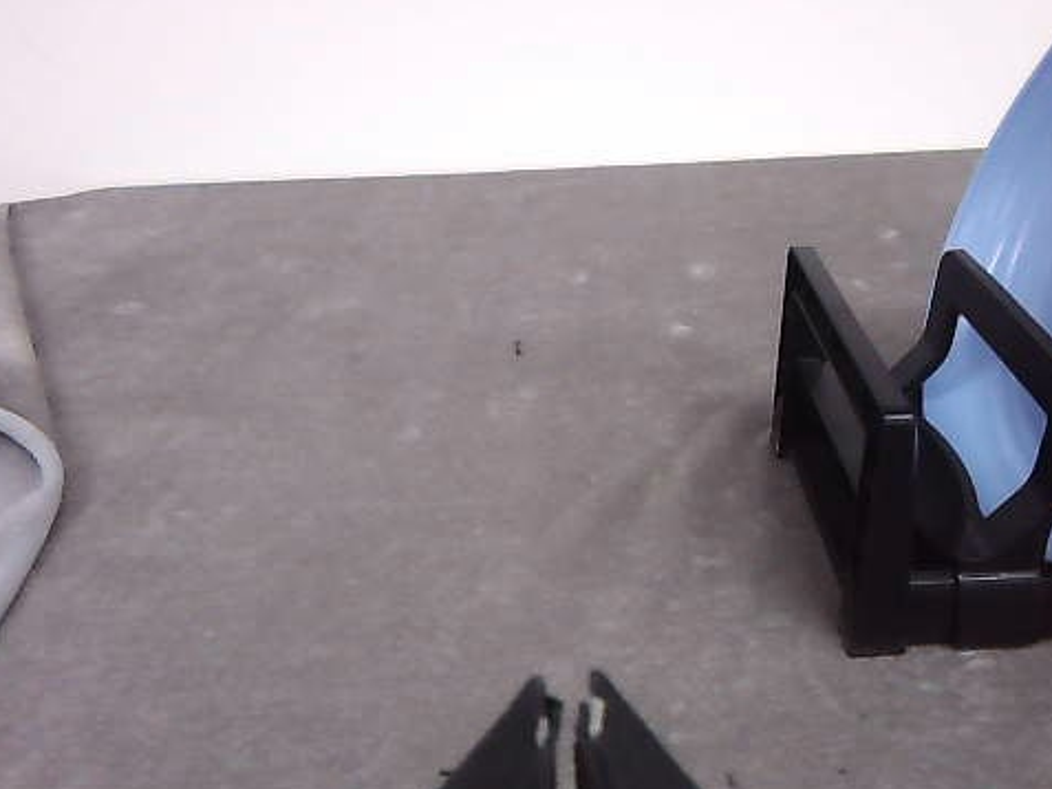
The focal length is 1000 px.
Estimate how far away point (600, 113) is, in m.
0.692
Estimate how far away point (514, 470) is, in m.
0.382
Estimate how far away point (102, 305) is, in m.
0.542
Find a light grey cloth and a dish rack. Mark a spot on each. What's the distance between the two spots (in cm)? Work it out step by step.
Light grey cloth: pixel (413, 444), depth ≈ 40.4 cm
Dish rack: pixel (931, 571), depth ≈ 28.6 cm
Gap in the image plane ≈ 17.0 cm
Depth gap = 40.4 − 28.6 = 11.8 cm
Straight-line distance = √(gap in the image plane² + depth gap²) = √(17.0² + 11.8²) = 20.7 cm
